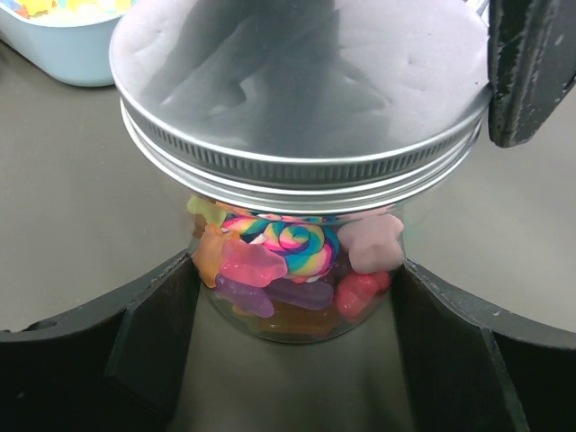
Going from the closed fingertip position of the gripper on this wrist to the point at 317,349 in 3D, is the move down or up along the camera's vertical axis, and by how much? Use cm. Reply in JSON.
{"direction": "down", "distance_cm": 3.2}

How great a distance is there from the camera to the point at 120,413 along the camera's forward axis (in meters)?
0.082

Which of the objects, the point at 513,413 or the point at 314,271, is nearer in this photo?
the point at 513,413

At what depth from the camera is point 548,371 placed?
0.054 m

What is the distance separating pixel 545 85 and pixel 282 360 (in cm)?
11.6

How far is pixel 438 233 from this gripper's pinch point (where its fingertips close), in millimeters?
65

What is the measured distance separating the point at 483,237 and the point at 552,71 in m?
0.097

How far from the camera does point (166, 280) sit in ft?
0.363

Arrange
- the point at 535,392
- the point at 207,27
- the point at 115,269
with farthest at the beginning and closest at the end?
the point at 115,269
the point at 207,27
the point at 535,392

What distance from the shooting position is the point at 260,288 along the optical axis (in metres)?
0.109

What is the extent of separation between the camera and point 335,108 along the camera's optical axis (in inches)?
2.88

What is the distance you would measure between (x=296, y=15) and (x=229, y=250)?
0.066 metres

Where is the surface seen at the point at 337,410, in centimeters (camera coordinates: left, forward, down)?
(-1.6, 12.2, 6.8)

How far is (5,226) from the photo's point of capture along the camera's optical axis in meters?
0.158

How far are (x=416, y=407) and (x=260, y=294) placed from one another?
0.065m

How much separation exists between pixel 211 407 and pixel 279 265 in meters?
0.062

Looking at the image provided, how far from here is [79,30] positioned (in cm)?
18.5

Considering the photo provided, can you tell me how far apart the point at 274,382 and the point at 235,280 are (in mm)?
45

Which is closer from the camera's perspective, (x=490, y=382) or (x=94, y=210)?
(x=490, y=382)

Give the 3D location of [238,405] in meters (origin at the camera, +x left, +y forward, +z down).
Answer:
(0.019, 0.123, 0.066)

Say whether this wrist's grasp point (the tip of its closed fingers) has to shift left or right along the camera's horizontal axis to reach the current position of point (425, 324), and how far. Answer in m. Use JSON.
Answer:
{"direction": "right", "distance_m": 0.039}

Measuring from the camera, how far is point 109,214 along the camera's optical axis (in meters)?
0.162

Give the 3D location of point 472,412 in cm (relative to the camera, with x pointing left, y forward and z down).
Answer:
(-4.1, 7.9, 4.5)

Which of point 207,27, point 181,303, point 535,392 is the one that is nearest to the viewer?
point 535,392

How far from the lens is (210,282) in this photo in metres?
0.122

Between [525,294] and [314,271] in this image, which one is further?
[525,294]

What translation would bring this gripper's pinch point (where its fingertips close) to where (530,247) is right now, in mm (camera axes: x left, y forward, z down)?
(-103, 2, -5)
